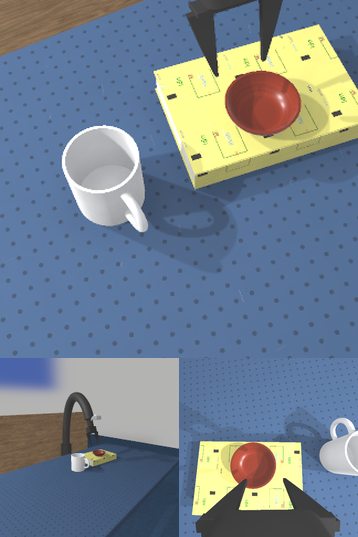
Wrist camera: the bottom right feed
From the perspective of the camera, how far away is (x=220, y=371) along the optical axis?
30.2 cm

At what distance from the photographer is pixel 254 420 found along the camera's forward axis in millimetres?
281

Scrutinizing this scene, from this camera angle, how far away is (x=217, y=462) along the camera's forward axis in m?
0.23

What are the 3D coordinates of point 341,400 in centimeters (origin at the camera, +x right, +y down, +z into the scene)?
(18.6, -12.1, 29.6)

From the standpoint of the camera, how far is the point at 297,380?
303 mm

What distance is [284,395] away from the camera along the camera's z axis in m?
0.29

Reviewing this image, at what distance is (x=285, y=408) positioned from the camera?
28.9cm

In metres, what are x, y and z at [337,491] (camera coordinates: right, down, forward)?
(0.155, 0.098, 0.259)

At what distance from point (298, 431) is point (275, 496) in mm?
160

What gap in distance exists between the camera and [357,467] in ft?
0.80

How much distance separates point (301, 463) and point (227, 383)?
0.930 ft

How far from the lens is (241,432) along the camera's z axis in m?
0.28

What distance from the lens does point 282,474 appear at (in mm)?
226

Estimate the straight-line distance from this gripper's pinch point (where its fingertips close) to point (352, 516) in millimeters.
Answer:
232

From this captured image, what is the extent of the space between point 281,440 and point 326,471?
12.6 cm

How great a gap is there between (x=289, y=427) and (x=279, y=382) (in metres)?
0.13

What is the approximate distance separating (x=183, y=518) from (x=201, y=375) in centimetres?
37.1

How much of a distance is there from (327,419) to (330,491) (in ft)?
0.56

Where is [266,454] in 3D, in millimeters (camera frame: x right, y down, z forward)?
(-4, 14, 219)
